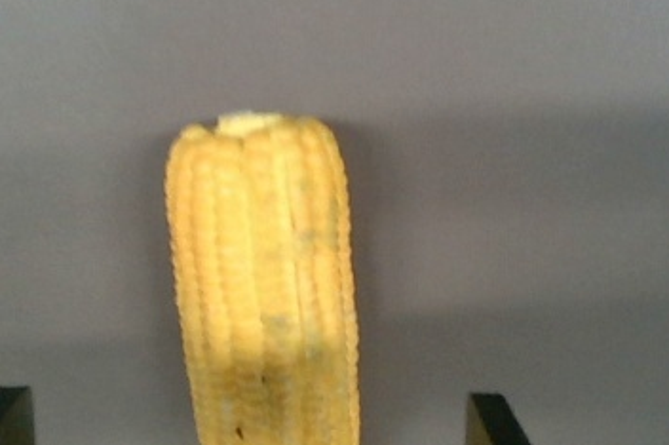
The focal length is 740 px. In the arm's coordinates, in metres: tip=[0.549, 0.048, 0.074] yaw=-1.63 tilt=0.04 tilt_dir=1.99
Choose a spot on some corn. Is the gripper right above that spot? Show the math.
Corn: pixel (255, 185)
Going straight down, the gripper lands at: (267, 349)
Offset right in the image: about -0.003 m
Offset up in the image: about 0.045 m
Image right, in the arm's axes = (cos(yaw), sin(yaw)) = (cos(-1.63), sin(-1.63)) = (-0.059, -0.998)
Image up, in the arm's axes = (-sin(yaw), cos(yaw)) = (0.998, -0.059)
Move = offset right * image right + offset up * image up = -0.003 * (-0.059, -0.998) + 0.045 * (0.998, -0.059) = (0.045, 0.000) m
Goal = tip + move = (0.549, 0.048) + (0.045, 0.000) = (0.594, 0.048) m
Length of the move = sqrt(0.045^2 + 0.000^2) = 0.045 m
Lined up (within 0.02 m)? 0.045 >= 0.02, so no
